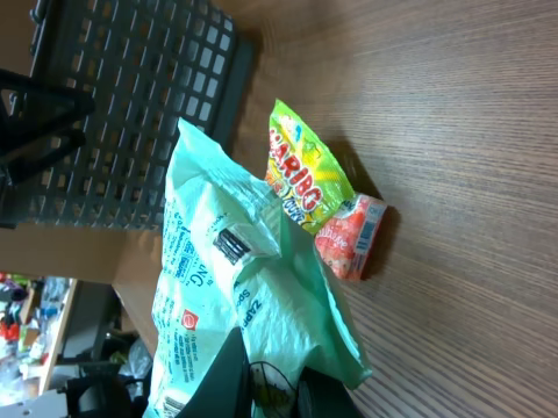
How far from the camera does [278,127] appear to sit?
0.397 meters

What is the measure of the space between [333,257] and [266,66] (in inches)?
13.22

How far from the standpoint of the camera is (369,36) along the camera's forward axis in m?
0.391

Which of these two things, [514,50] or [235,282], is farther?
[514,50]

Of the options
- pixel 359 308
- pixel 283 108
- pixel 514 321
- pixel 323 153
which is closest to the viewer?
pixel 514 321

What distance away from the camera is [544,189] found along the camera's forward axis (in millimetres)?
238

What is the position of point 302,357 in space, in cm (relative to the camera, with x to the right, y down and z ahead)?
(0.5, 2.9, 7.3)

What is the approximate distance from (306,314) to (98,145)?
46.6 centimetres

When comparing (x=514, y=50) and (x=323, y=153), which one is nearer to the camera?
(x=514, y=50)

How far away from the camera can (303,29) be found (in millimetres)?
488

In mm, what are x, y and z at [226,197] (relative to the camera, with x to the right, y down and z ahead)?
(-15, -3, 108)

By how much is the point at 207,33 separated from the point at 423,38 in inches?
12.50

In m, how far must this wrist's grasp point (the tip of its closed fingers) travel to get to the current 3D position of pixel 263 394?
0.020

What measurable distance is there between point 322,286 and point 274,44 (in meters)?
0.516

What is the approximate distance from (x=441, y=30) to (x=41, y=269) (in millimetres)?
906

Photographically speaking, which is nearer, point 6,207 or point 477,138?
point 477,138

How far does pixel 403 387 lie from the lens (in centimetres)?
28.6

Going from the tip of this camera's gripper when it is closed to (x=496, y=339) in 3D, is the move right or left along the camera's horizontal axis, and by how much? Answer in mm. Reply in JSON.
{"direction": "right", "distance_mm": 142}

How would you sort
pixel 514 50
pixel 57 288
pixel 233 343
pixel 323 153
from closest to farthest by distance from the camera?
pixel 233 343, pixel 514 50, pixel 323 153, pixel 57 288

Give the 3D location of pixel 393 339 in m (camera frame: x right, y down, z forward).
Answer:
(0.091, 0.104, 0.301)

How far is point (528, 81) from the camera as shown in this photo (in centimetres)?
25.8

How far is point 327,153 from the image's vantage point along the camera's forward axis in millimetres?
359

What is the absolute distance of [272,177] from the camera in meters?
0.392

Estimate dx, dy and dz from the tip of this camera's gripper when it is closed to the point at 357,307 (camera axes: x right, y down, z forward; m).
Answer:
(0.071, 0.053, 0.241)

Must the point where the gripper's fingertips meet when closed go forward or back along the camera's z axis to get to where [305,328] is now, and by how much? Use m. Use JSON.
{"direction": "back", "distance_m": 0.018}

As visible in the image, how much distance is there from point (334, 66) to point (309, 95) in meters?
0.044

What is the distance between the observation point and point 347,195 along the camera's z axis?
0.329m
